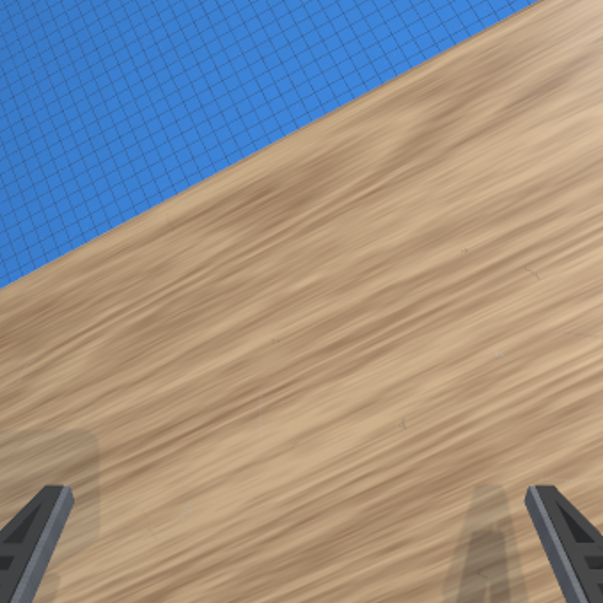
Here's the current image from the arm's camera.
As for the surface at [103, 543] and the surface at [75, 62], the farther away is the surface at [75, 62].
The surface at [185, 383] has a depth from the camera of 14.9 cm.
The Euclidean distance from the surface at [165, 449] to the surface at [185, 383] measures 1.8 cm.
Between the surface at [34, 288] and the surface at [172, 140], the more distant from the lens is the surface at [172, 140].
